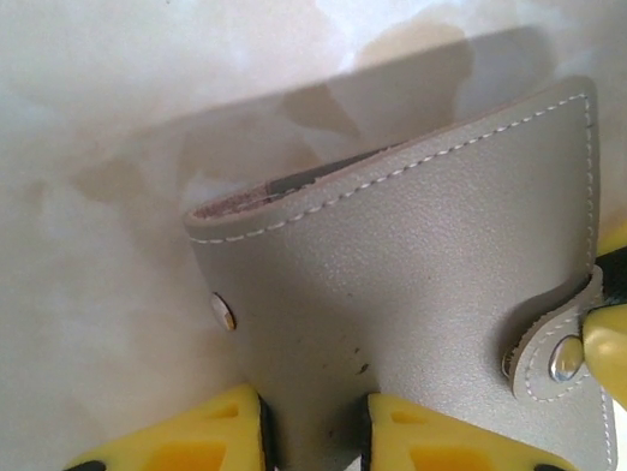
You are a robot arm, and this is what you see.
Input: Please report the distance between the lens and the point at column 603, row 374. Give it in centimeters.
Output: about 9.2 cm
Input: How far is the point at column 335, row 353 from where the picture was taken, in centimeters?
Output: about 7.8 cm
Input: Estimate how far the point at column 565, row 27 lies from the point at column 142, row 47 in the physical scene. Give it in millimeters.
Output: about 85 mm
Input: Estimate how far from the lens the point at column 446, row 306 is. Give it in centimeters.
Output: about 8.5 cm
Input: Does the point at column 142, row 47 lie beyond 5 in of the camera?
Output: no
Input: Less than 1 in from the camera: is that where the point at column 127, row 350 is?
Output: no
